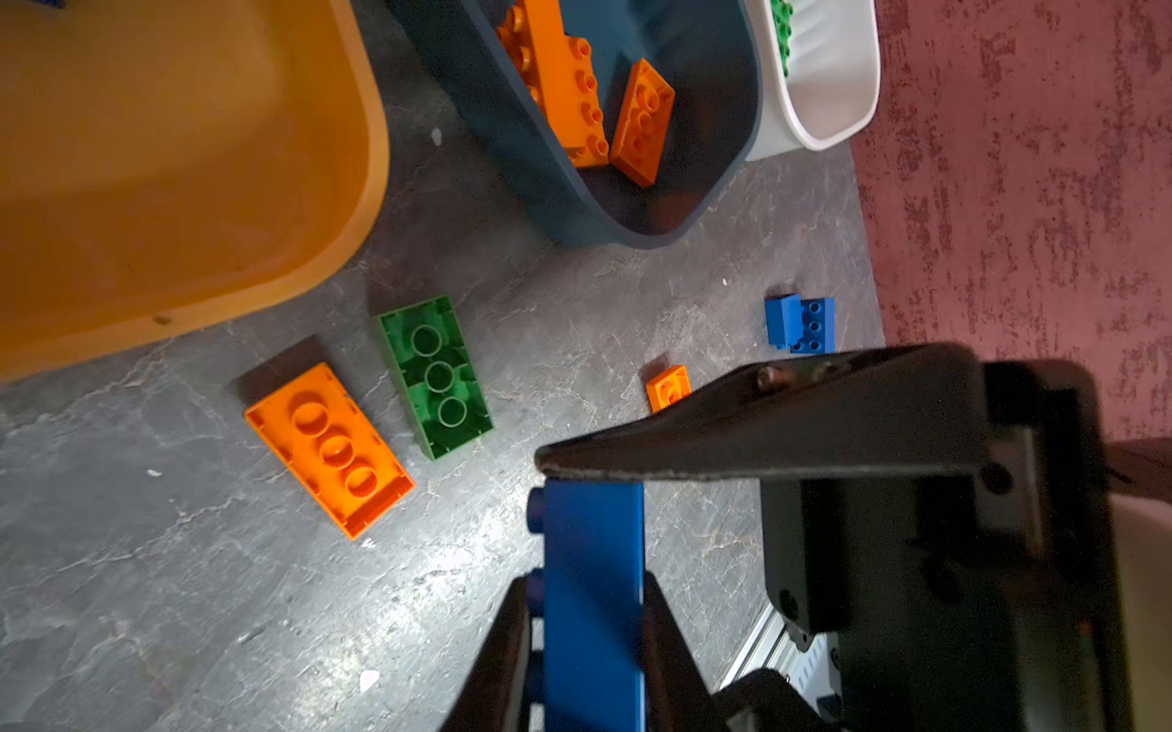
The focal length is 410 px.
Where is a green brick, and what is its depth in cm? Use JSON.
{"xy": [425, 352], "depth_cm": 18.5}
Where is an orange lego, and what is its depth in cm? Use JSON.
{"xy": [307, 420], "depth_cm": 16.5}
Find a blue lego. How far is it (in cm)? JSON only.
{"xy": [588, 596], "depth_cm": 7.9}
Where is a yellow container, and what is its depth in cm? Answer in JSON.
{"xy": [193, 123], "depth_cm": 14.8}
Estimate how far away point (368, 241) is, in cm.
18.6
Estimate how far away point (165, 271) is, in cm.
14.5
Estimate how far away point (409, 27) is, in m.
0.18
